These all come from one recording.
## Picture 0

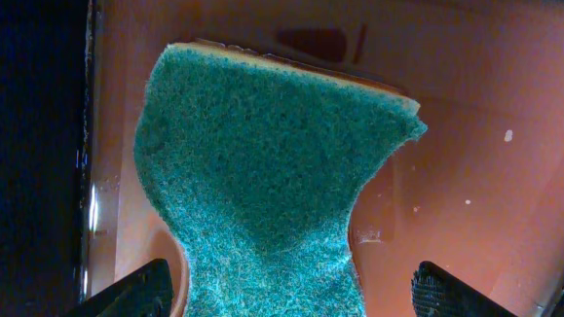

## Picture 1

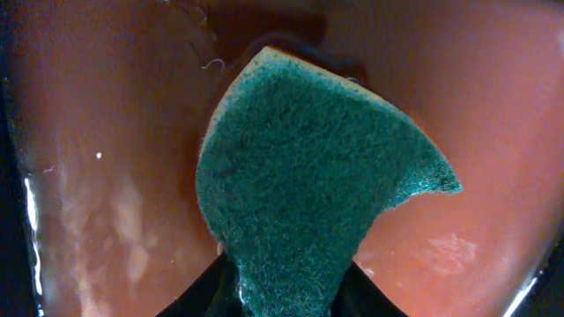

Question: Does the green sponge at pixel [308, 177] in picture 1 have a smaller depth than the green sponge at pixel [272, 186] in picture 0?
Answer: Yes.

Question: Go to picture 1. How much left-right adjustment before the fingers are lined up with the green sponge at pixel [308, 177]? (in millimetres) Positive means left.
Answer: -7

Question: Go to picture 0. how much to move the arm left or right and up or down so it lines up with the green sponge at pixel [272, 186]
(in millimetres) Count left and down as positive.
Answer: (5, -26)

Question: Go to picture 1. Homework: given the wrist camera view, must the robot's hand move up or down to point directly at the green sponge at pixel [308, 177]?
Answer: up

